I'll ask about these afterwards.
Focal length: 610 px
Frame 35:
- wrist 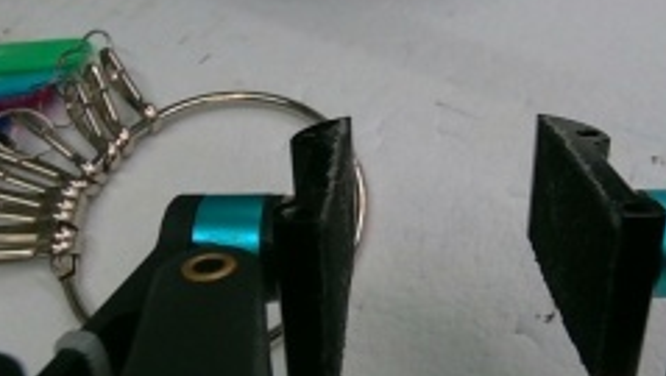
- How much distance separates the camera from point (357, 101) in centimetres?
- ~18.9 centimeters
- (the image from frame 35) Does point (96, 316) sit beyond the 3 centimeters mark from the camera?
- Yes
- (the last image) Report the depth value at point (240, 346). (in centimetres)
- ~6.3 centimeters
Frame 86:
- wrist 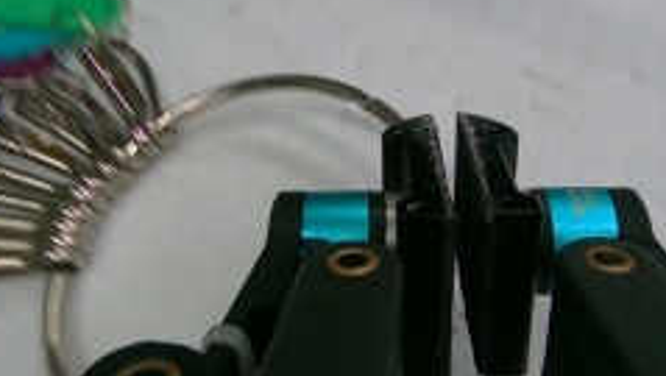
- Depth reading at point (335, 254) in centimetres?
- ~7.7 centimeters
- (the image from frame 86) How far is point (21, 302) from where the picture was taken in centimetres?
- ~13.8 centimeters
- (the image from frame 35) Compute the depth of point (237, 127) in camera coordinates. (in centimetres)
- ~19.1 centimeters
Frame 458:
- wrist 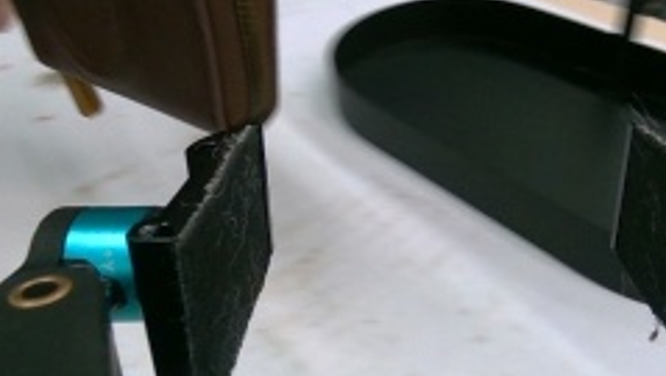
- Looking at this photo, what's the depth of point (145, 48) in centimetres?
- ~18.1 centimeters
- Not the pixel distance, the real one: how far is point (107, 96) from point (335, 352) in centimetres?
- ~26.7 centimeters
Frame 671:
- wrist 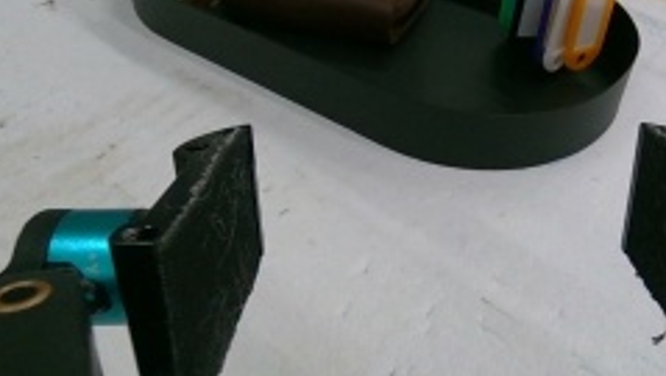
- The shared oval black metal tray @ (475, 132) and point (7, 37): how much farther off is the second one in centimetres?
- ~10.0 centimeters
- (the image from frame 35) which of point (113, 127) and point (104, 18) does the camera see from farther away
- Point (104, 18)
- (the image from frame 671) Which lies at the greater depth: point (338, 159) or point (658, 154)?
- Point (338, 159)
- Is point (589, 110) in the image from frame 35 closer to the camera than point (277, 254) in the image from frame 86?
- No
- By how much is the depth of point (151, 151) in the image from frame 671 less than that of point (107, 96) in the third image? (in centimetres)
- 14.9 centimeters
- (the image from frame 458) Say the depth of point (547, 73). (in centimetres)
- ~38.3 centimeters
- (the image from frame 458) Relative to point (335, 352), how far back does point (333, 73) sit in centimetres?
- ~11.6 centimeters
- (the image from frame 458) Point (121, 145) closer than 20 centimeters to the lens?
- No
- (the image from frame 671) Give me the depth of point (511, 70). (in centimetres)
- ~30.5 centimeters
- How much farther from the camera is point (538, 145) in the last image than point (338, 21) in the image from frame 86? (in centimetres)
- 7.5 centimeters
